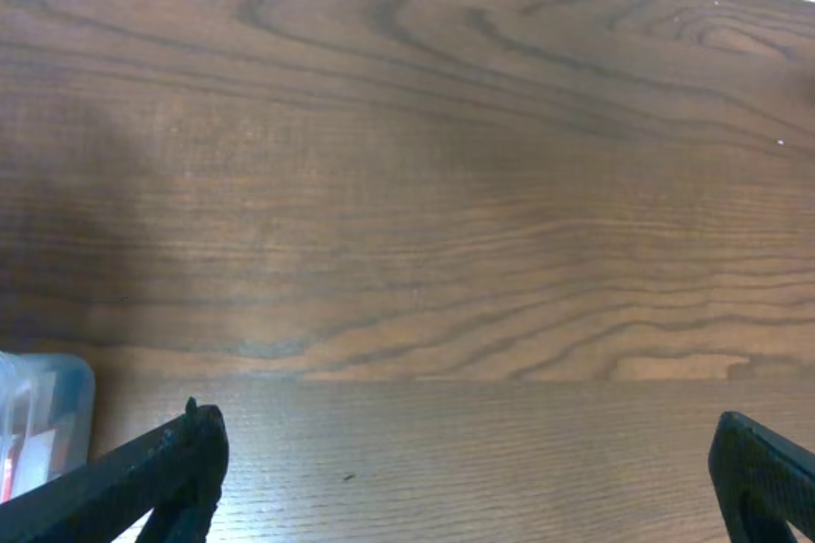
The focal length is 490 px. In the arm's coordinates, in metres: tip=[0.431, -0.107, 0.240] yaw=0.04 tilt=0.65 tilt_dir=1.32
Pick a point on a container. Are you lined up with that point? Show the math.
Container: pixel (41, 383)
Spot straight below the gripper: (391, 386)
Gap right in the picture ≈ -0.180 m
Gap up in the picture ≈ 0.004 m
Picture right, in the arm's axes = (cos(yaw), sin(yaw)) = (cos(0.04), sin(0.04)) = (0.999, 0.040)
Picture up, in the arm's axes = (-sin(yaw), cos(yaw)) = (-0.040, 0.999)
Move = gap right × picture right + gap up × picture up = -0.180 × (0.999, 0.040) + 0.004 × (-0.040, 0.999) = (-0.180, -0.003) m
Goal = tip + move = (0.431, -0.107) + (-0.180, -0.003) = (0.251, -0.110) m
Distance to move = √((-0.180)² + (-0.003)²) = 0.180 m
Lined up (within 0.02 m)? 0.180 ≥ 0.02, so no
